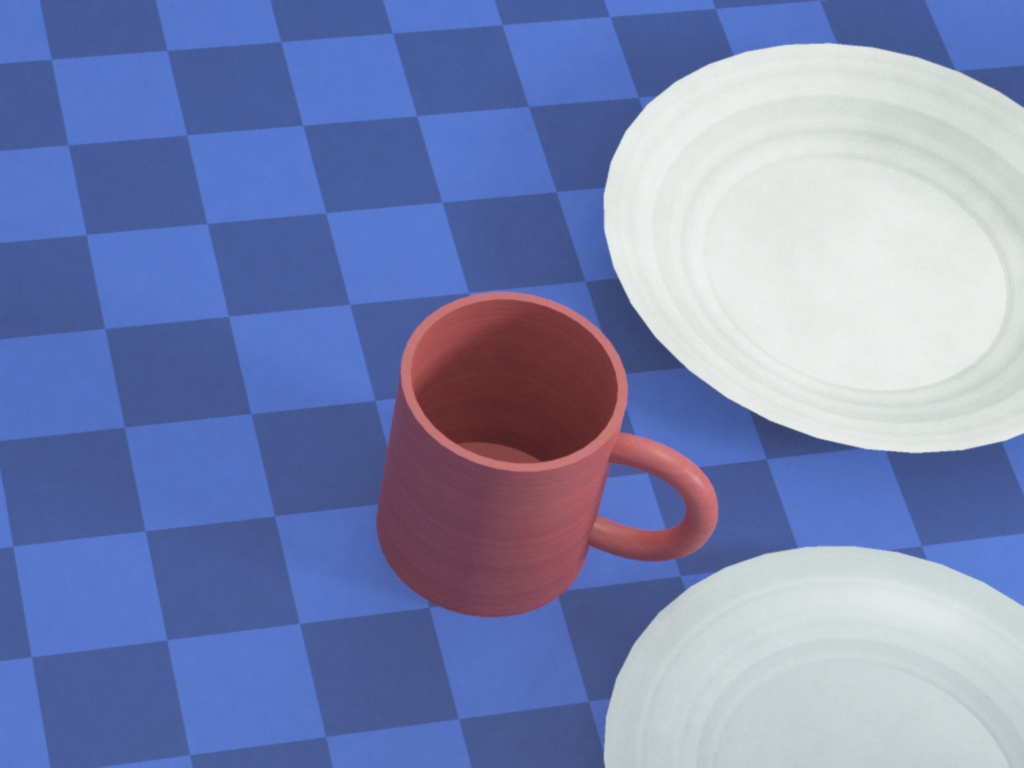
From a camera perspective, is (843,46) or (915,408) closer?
(915,408)

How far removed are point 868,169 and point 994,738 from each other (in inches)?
9.50

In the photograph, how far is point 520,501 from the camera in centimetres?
91.1

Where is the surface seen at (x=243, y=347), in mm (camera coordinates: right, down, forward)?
(-90, -12, 1014)

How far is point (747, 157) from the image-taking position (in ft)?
3.574

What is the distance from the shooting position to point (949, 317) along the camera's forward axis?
105.8cm

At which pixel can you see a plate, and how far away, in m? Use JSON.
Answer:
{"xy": [833, 242], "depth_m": 1.073}

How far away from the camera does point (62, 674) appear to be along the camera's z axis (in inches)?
36.41

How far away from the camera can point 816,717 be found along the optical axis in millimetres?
947

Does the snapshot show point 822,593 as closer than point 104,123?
Yes

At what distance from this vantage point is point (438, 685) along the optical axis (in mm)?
940

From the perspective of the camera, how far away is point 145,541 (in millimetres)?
960

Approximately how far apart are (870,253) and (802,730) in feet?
0.672

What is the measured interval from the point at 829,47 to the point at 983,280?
0.107 meters

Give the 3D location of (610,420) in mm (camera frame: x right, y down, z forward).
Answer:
(30, 11, 915)

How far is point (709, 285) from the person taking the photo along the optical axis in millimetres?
1052

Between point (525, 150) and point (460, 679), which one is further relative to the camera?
point (525, 150)

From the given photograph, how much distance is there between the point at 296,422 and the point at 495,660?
0.110 meters
